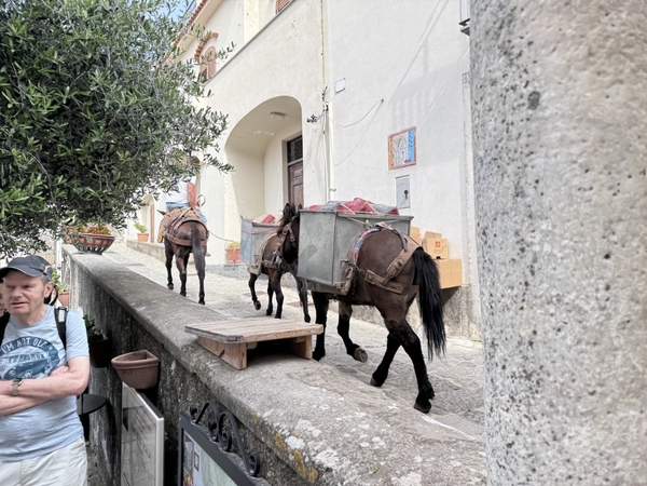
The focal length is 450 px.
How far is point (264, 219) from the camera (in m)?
7.422
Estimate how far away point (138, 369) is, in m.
2.707
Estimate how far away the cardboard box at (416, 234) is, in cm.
659.0
